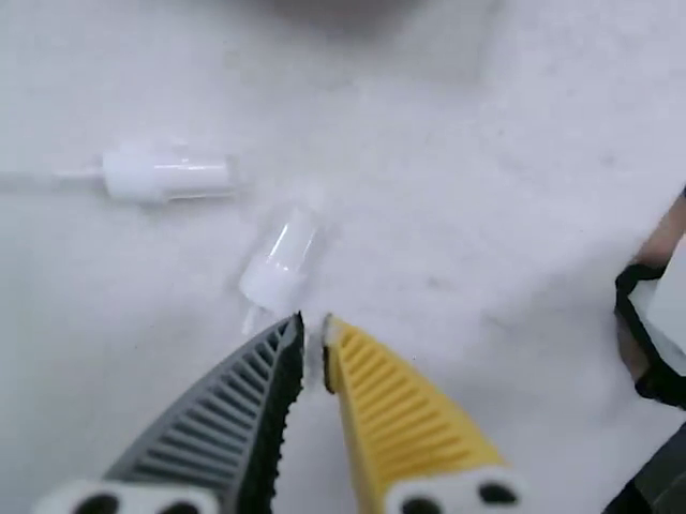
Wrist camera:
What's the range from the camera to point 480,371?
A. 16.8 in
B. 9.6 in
B.

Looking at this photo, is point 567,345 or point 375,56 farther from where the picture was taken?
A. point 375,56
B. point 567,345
B.

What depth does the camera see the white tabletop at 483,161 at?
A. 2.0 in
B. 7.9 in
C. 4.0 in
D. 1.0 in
B.

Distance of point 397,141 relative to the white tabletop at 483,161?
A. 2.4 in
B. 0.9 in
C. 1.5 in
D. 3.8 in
C.

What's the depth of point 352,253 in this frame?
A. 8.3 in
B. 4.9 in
A.

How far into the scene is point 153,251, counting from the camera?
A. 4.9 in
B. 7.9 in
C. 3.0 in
B.

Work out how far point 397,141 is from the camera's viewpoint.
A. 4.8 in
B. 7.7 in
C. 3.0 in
B.

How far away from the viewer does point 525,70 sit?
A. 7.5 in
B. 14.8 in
A.

